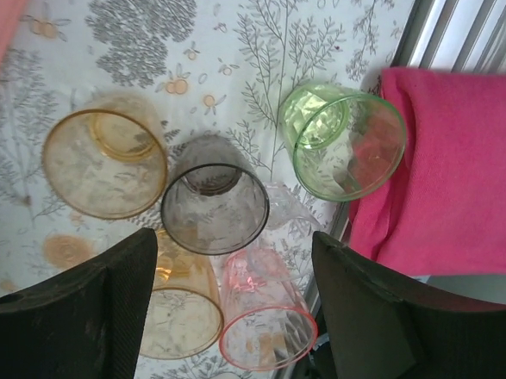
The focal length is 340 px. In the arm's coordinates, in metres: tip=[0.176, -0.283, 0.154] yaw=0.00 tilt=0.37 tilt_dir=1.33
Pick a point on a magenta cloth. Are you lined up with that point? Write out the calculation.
Magenta cloth: pixel (437, 220)
Where the gripper would land: (222, 160)
Offset right in the image ≈ 0.184 m
Offset up in the image ≈ -0.071 m
Image right, in the arm's axes = (cos(yaw), sin(yaw)) = (cos(0.00), sin(0.00)) = (1.000, 0.000)
Image up, in the arm's axes = (-sin(yaw), cos(yaw)) = (0.000, 1.000)
Move = offset right × image right + offset up × image up = 0.184 × (1.000, 0.000) + (-0.071) × (0.000, 1.000) = (0.184, -0.071) m
New position = tip + move = (0.176, -0.283) + (0.184, -0.071) = (0.360, -0.354) m
Distance to move = √(0.184² + (-0.071)²) = 0.197 m
Lined up (within 0.02 m)? 0.197 ≥ 0.02, so no
